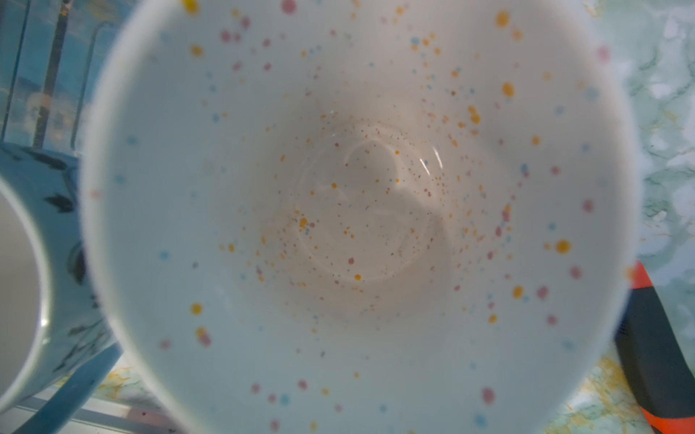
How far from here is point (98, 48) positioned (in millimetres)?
162

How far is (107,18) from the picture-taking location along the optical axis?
0.161 m

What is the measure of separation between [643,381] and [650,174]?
142 millimetres

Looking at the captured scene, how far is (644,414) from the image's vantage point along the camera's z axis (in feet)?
0.609

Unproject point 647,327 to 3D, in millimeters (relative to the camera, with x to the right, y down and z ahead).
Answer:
(196, 78, 170)

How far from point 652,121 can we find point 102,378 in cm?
38.6

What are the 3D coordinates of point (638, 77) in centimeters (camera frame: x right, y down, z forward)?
(20.2, -9.3, 18.0)

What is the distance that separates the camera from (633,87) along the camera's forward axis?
0.180 meters

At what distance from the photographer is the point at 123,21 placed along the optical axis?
16.1 cm

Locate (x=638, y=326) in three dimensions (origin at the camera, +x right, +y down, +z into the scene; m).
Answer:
(0.191, 0.077, 0.170)

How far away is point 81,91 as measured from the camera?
162 millimetres

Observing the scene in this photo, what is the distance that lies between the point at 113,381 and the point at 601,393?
364 mm

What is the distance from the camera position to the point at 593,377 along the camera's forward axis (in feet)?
0.619

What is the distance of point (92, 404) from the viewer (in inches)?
6.79

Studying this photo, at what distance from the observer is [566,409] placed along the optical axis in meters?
0.189
